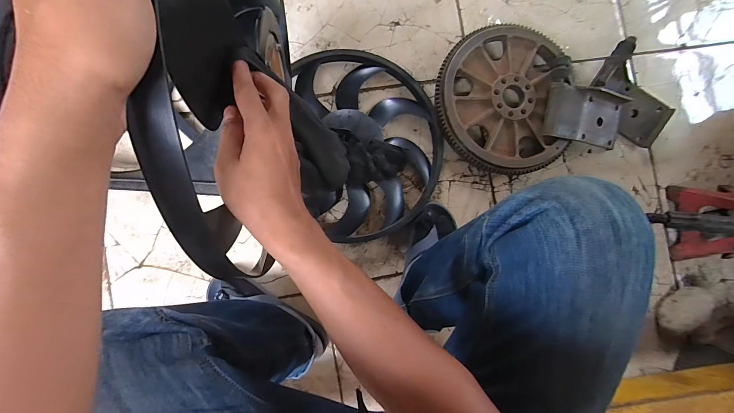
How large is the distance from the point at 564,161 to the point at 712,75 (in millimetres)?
423

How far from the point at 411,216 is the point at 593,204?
16.25 inches

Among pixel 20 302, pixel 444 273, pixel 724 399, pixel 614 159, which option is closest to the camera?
pixel 20 302

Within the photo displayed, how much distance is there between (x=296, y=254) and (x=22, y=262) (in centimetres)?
14.7

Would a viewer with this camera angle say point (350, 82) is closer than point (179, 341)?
No

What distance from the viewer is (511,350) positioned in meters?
0.277

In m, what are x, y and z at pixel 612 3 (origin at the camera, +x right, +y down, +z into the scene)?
(0.572, -0.473, 0.723)

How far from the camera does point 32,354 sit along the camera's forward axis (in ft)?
0.465

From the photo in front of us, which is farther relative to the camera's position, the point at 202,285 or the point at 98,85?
the point at 202,285

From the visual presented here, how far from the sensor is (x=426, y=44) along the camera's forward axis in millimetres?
692

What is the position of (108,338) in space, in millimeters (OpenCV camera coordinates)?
(-187, 95, 224)

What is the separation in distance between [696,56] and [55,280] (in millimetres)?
1145

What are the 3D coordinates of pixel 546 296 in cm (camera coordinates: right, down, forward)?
(14.3, 7.2, 24.7)

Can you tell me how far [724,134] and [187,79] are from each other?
107.3cm

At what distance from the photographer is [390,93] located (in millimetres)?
678

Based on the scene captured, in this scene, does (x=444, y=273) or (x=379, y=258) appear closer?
(x=444, y=273)

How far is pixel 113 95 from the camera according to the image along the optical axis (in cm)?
15.5

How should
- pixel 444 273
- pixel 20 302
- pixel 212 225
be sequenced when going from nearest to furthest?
pixel 20 302, pixel 212 225, pixel 444 273

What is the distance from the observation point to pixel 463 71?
0.664 metres

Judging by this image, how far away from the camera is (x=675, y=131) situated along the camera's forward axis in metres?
0.697

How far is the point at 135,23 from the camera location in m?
0.152

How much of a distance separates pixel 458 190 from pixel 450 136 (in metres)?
0.118

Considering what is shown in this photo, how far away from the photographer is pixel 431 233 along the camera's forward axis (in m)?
0.619
